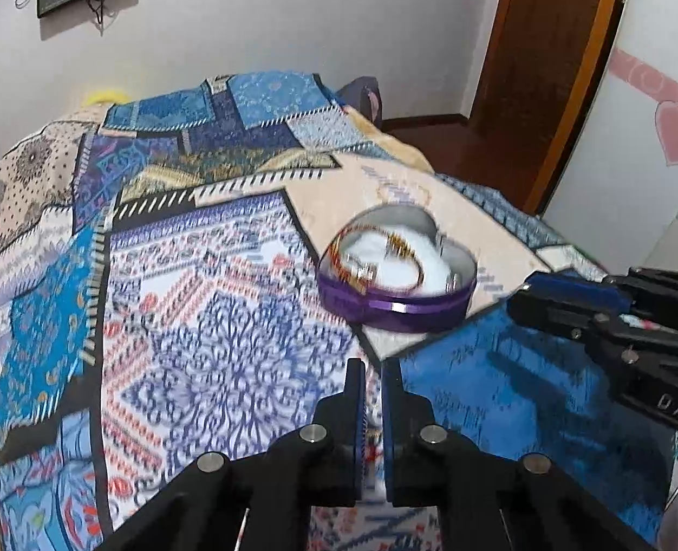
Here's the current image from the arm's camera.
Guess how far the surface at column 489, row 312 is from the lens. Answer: ~8.3 in
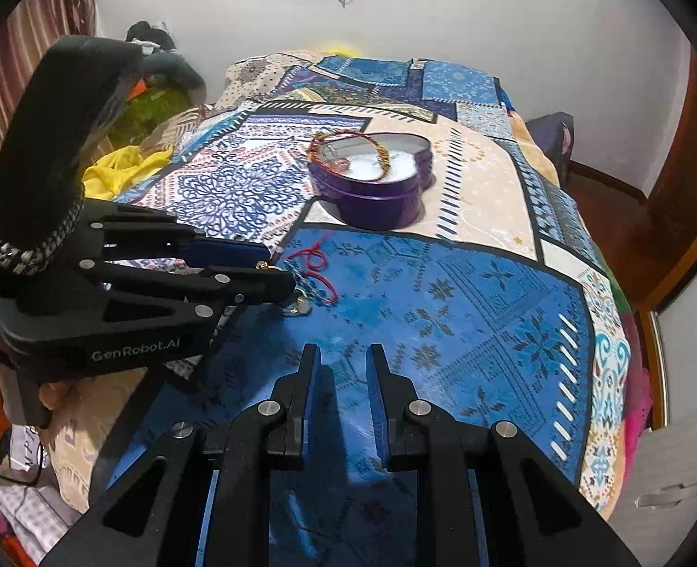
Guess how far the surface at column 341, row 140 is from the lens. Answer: ~8.5 in
